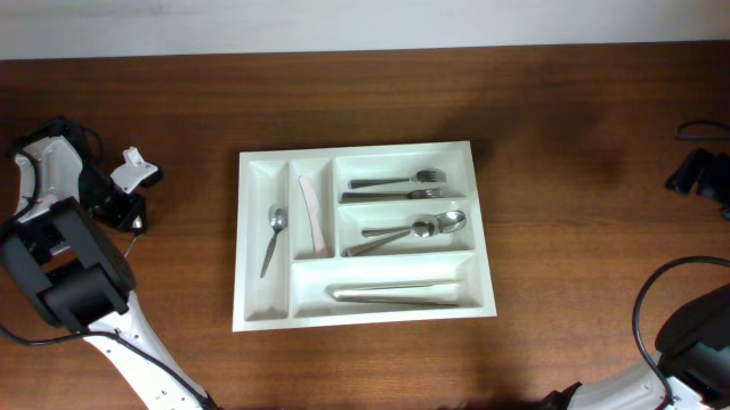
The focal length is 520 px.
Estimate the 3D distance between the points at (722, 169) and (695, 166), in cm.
3.2
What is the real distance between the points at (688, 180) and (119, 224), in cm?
85.8
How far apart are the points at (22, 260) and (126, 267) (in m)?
0.10
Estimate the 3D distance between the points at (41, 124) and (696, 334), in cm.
89.4
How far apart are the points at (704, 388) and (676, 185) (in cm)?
31.0
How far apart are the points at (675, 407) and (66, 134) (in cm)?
81.2
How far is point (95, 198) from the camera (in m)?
0.81
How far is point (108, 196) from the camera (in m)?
0.82
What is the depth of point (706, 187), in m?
0.70
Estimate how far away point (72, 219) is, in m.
0.55
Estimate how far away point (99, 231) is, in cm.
58.5
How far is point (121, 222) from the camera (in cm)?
84.2
